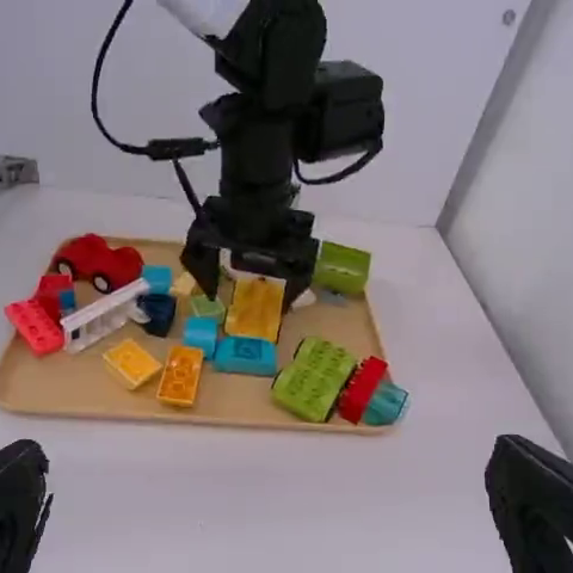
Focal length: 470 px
Which one's nearer, the red car @ (86, 257) or the yellow block @ (128, 361)?
That's the yellow block.
Judging by the image, how wide do you think the yellow block @ (128, 361) is? No need to be exact.
That'd be about 3 cm.
Range to the wooden tray @ (56, 384)? No need to be exact.
About 43 cm from the camera.
Measure the straight-line distance from the wooden tray @ (56, 384) to the yellow block @ (128, 361). No need to be exact.
About 7 cm.
